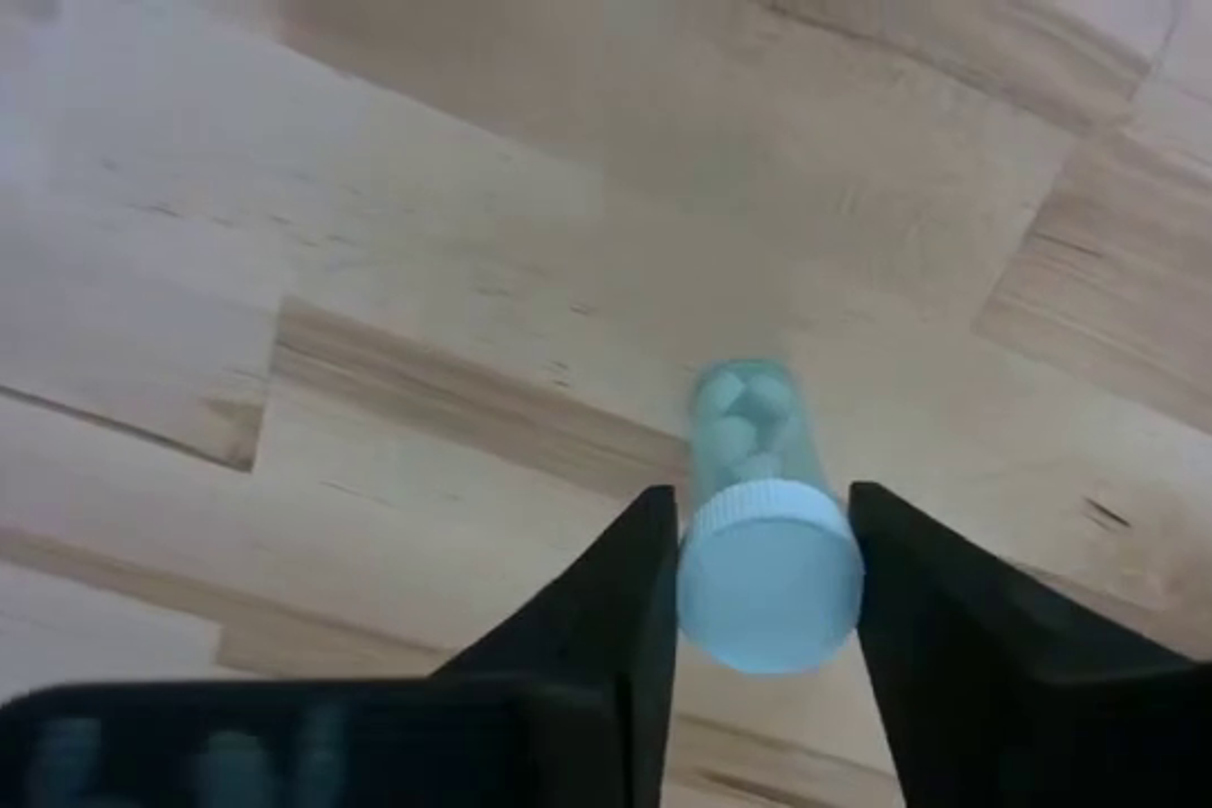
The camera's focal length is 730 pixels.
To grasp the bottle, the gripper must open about 2.0 cm.
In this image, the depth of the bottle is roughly 9.4 cm.
